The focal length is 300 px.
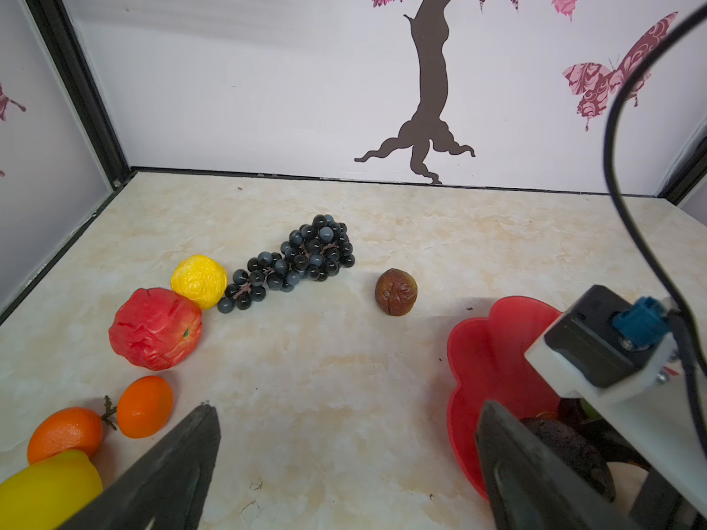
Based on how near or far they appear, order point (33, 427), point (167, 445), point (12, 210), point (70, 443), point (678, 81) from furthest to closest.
point (678, 81)
point (12, 210)
point (33, 427)
point (70, 443)
point (167, 445)

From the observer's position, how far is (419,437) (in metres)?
0.277

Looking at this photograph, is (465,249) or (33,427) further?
(465,249)

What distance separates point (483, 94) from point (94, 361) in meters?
0.683

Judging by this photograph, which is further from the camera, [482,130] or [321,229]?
[482,130]

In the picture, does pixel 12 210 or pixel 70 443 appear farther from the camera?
pixel 12 210

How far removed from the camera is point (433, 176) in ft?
2.079

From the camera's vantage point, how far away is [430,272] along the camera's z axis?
42.9 cm

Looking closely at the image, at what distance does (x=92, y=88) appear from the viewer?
1.460 ft

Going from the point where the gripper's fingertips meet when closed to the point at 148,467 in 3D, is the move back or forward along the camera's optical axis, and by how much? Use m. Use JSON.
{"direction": "back", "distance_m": 0.029}

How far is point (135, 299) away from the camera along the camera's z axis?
265 millimetres

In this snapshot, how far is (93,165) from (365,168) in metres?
0.486

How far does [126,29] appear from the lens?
16.39 inches

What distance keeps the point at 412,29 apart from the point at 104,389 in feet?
1.979

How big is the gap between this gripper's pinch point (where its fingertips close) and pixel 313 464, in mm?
193

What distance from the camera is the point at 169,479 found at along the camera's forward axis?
7.2 cm

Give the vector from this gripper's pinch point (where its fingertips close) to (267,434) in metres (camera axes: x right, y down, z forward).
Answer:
(-0.073, 0.092, 0.166)

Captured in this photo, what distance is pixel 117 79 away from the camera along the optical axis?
0.457 meters

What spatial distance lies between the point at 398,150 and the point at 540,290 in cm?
34.5

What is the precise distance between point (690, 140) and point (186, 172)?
1053mm

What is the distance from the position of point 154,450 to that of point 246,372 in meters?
0.241

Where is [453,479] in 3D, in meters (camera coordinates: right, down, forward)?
(0.083, 0.168, 0.258)

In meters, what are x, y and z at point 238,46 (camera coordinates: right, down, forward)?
(-0.181, -0.323, 0.449)

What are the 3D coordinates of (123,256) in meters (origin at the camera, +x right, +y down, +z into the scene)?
(-0.304, -0.011, 0.380)

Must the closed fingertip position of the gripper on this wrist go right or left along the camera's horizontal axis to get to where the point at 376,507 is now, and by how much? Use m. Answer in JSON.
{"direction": "right", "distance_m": 0.021}

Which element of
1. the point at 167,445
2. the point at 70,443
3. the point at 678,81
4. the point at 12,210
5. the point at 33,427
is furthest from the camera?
the point at 678,81

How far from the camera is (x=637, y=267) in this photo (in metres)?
0.488
